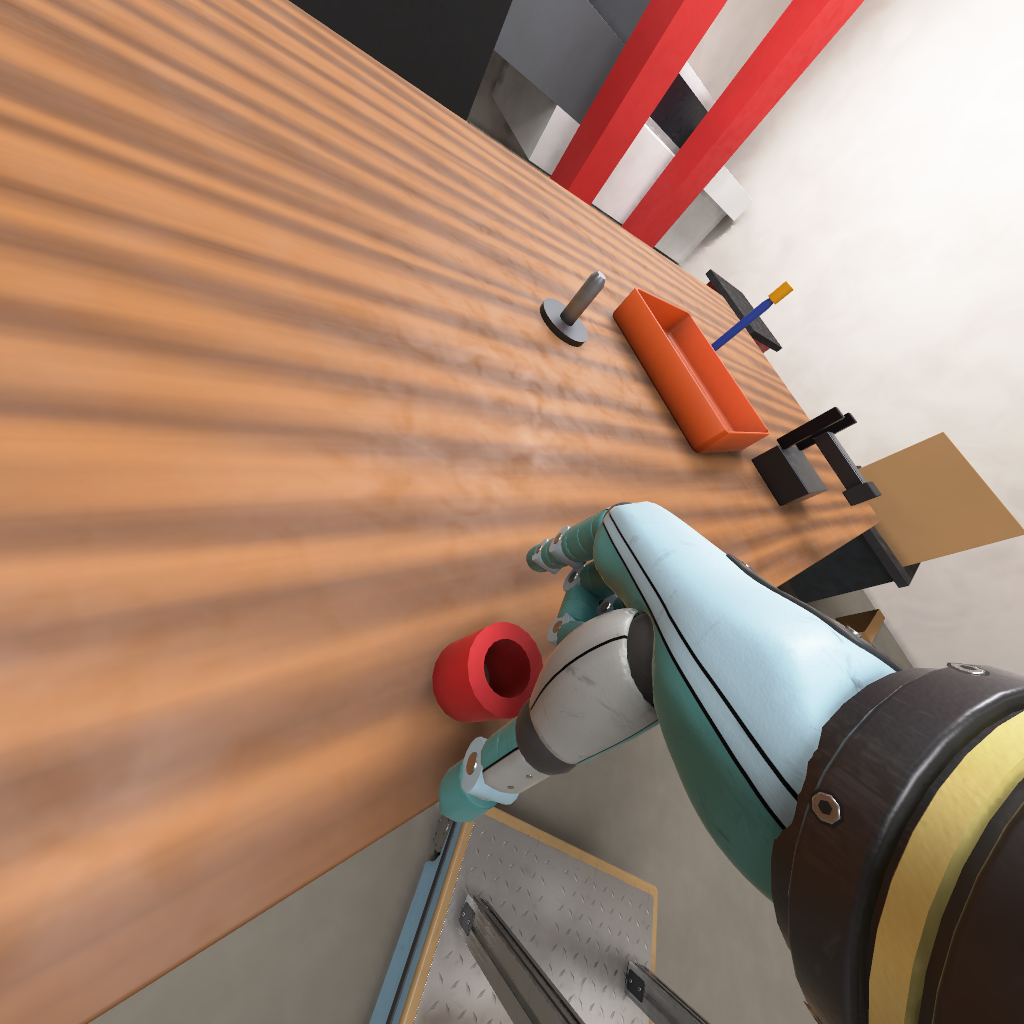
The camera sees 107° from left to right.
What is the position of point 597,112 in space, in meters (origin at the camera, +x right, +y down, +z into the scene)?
(0.582, -2.721, 2.564)

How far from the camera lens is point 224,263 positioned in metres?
0.239

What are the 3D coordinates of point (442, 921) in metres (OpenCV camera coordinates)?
(-0.123, 0.724, 0.666)

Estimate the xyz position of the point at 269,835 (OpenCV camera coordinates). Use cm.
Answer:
(-8.9, 11.8, 13.8)

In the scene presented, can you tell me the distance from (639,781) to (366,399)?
4.738ft

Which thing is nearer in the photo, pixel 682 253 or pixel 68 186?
pixel 68 186

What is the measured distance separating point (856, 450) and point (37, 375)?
463.5cm

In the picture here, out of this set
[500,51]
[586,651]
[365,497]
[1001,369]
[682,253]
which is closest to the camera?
[586,651]

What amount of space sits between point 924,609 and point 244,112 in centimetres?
476.1

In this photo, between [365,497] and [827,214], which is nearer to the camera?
[365,497]

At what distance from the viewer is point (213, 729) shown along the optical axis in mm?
142

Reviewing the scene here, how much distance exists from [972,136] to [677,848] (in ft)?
16.461

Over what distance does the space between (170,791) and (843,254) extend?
5.040 meters

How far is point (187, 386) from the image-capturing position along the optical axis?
19.3 centimetres

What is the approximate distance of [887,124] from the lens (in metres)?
3.080

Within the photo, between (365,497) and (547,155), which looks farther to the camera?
(547,155)

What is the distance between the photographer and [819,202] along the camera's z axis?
11.290 feet

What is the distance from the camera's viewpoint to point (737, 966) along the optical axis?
1.114 meters

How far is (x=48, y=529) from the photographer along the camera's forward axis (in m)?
0.142

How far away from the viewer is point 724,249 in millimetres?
4067

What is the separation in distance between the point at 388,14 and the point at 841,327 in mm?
3989

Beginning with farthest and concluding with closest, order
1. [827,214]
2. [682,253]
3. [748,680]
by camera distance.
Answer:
[682,253], [827,214], [748,680]

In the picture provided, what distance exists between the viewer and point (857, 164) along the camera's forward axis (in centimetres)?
323.2
